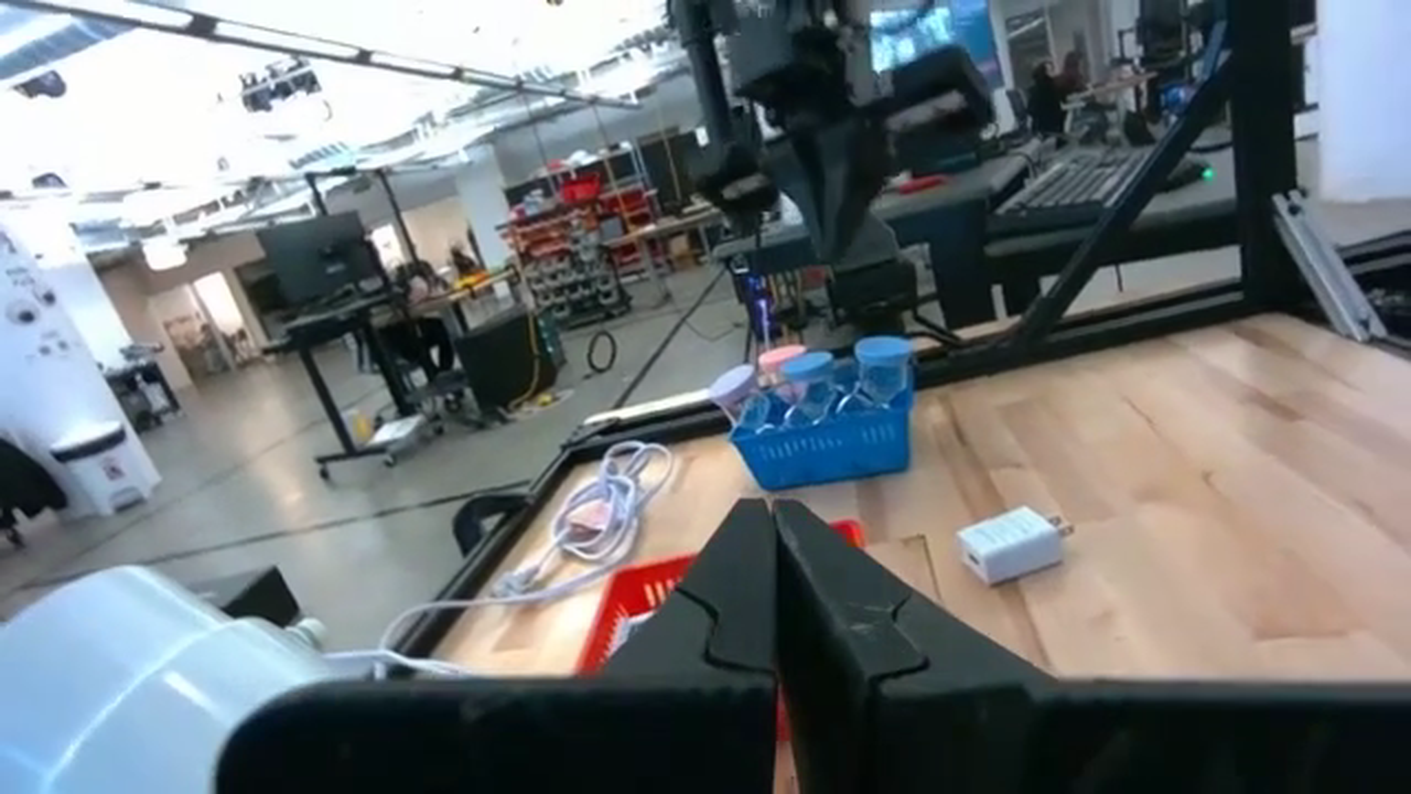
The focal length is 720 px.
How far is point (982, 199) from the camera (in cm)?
98.3
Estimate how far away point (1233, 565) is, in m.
0.37
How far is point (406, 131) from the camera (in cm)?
506.6
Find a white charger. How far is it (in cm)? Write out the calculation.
Location: (1010, 543)
Opposite edges: (1005, 513), (1026, 573)
Size in pixels = √((1026 − 1005)² + (573 − 513)²) = 64 px
Real size ≈ 3.7 cm
Distance from the camera = focal length × real size ÷ size in pixels = 720 × 3.7 ÷ 64 = 41.6 cm
